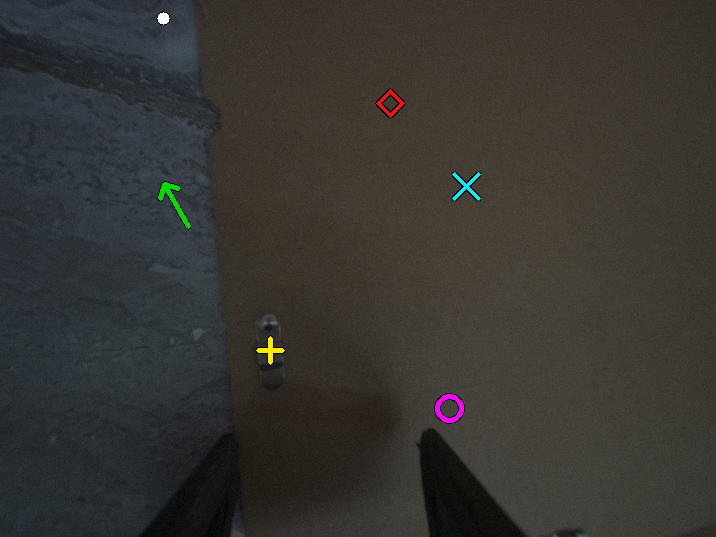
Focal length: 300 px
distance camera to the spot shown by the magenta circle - 11.3 centimeters
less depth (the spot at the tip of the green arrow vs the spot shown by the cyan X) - the spot at the tip of the green arrow
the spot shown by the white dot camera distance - 9.0 centimeters
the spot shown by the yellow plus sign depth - 9.8 centimeters
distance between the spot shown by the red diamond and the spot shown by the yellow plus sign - 9.0 centimeters
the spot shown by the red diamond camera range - 10.9 centimeters
